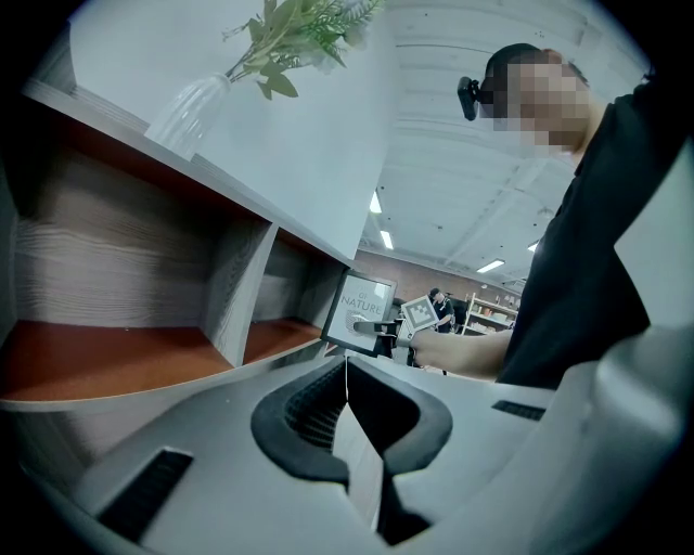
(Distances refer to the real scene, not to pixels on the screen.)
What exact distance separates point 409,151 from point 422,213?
1489 mm

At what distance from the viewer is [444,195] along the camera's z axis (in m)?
2.172

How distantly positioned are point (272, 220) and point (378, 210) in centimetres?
262.9

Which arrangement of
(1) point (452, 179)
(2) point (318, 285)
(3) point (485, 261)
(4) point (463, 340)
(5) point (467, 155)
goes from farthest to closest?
1. (3) point (485, 261)
2. (1) point (452, 179)
3. (5) point (467, 155)
4. (2) point (318, 285)
5. (4) point (463, 340)

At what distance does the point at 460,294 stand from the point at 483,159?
3965 mm

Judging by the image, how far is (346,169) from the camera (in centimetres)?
53.3

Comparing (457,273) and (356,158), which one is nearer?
(356,158)

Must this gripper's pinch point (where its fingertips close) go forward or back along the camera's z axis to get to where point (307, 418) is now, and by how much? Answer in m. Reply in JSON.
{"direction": "back", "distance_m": 0.043}

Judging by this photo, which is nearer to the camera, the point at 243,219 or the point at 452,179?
the point at 243,219

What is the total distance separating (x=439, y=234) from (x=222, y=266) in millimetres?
4120

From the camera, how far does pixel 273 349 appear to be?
0.276 meters

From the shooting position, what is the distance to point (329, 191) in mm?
481

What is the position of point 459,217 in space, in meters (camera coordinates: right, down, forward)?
(2.014, -1.087, 2.528)

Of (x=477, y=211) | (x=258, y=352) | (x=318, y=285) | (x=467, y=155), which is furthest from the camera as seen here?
(x=477, y=211)

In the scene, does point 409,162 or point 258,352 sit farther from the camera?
point 409,162

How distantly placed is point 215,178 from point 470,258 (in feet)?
17.167

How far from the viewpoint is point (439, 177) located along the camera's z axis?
1.842 m

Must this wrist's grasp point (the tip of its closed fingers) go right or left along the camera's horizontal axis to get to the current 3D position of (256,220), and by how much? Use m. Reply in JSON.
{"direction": "left", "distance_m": 0.127}

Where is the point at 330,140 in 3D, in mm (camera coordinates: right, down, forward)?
(-51, -404, 398)

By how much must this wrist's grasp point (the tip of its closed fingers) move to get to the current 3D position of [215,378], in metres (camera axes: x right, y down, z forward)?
(-0.176, 0.076, 0.045)

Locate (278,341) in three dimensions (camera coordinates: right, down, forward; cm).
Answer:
(-14.2, 13.3, 30.8)

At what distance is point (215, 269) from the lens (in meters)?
0.221

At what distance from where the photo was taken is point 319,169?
406 mm

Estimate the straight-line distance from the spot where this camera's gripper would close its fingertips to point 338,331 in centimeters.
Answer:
30.7

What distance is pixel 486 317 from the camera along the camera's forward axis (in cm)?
359.6

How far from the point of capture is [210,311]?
0.697 ft

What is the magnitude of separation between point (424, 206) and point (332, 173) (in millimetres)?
2788
